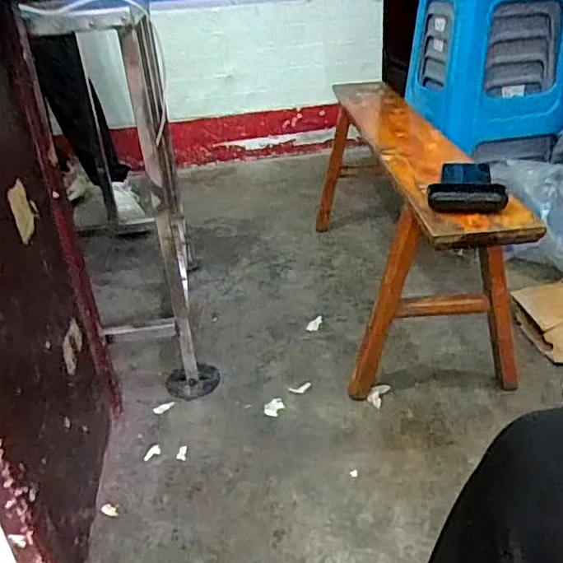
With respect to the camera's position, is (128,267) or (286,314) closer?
(286,314)

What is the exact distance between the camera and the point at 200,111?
7.915ft

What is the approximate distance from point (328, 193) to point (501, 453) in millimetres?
1470

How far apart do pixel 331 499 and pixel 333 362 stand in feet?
1.178

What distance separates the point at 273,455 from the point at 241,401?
6.06 inches

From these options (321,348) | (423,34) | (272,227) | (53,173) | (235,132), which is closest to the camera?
(53,173)

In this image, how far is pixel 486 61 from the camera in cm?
140.3

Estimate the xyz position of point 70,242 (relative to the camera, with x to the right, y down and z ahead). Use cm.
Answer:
(-33.8, -6.3, 91.7)

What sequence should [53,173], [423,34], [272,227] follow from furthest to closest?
[272,227] → [423,34] → [53,173]

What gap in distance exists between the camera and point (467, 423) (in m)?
0.993

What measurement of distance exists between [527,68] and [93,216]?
4.884 feet

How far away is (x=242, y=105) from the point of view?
2425mm

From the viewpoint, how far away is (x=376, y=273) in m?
1.510

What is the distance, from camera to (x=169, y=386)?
1.159m

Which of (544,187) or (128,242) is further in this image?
(128,242)

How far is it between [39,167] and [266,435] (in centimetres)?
57.8

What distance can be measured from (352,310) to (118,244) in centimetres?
66.5

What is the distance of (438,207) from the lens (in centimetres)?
85.3

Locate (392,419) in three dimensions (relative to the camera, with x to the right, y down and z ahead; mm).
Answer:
(201, 250, 1038)

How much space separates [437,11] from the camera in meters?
1.419

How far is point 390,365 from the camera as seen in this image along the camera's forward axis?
1.169m

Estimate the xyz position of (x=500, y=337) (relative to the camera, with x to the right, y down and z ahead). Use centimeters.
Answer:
(42.9, 11.1, 112.3)

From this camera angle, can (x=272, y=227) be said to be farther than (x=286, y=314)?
Yes
